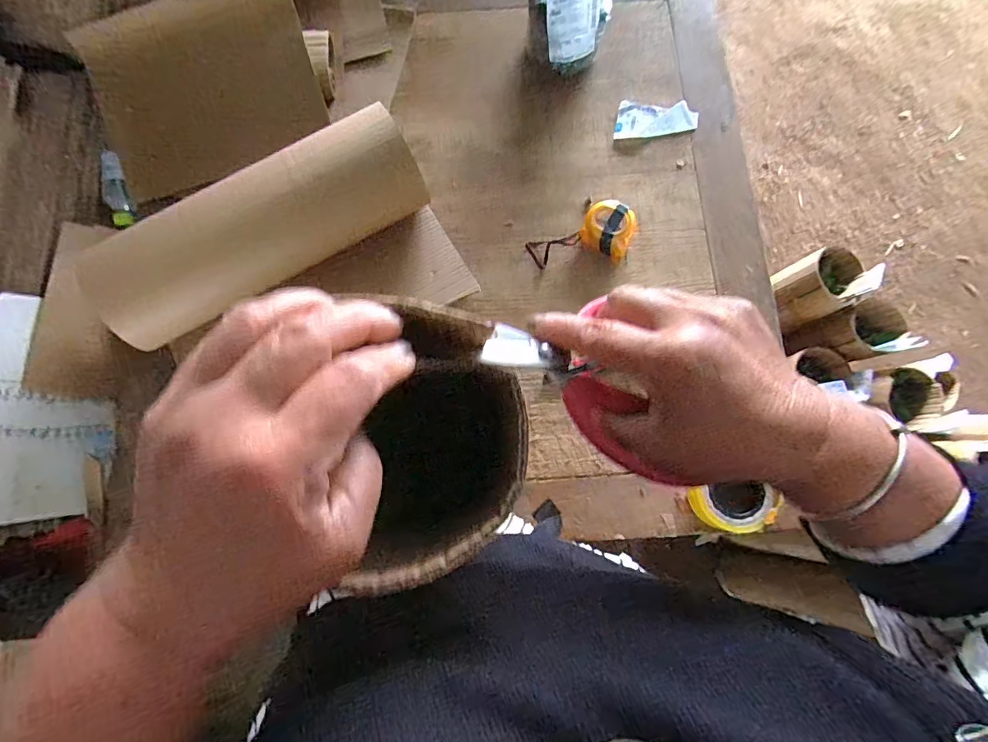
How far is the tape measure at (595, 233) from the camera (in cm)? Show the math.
Edges: (525, 244), (637, 232)
Actual size: about 17.2 cm
Size in pixels = sqrt((637 - 525)^2 + (244 - 232)^2) = 113 px
Focal length: about 480 px
Distance = focal length * actual size / size in pixels = 480 * 17.2 / 113 = 73.1 cm
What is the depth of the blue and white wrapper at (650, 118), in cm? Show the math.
Edges: (615, 120), (698, 120)
Actual size: about 13.8 cm
Size in pixels = 698 - 615 = 83 px
Distance = focal length * actual size / size in pixels = 480 * 13.8 / 83 = 79.8 cm
